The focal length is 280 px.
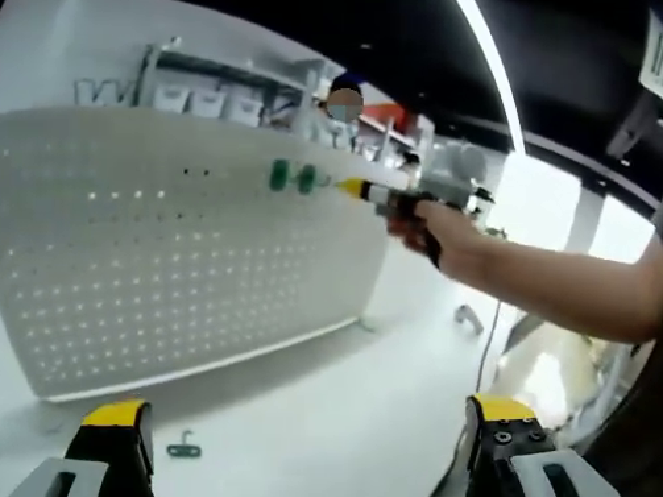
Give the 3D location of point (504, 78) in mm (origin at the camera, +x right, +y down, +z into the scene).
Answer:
(1840, -1807, 2118)

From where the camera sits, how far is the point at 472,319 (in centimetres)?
82.5

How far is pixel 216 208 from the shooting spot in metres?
0.32

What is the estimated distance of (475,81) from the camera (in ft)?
9.35

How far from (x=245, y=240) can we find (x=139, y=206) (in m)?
0.15

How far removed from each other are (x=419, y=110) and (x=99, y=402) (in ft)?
17.35

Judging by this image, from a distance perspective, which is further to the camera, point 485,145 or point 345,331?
point 485,145

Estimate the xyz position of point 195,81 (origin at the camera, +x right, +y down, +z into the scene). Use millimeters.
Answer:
(-1228, -1630, 2089)

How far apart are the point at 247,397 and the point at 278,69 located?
325.6 centimetres

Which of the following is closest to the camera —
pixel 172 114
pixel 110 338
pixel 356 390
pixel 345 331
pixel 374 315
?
pixel 172 114

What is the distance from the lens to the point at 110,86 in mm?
1567

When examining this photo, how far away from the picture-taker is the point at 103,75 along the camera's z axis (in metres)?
1.47

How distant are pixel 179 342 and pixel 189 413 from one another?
104 mm

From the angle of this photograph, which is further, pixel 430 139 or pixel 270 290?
pixel 430 139

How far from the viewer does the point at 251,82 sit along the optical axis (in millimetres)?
2398

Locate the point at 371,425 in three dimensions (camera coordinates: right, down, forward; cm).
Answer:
(6.9, 27.6, 37.8)

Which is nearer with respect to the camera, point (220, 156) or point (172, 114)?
point (172, 114)

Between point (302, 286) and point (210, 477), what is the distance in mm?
342

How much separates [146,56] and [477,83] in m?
3.78

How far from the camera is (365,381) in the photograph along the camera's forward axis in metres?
0.48

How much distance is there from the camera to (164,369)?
333 mm

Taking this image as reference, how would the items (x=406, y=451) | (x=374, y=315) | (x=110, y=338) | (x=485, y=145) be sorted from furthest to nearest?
(x=485, y=145), (x=374, y=315), (x=406, y=451), (x=110, y=338)

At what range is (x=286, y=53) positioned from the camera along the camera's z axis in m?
2.64
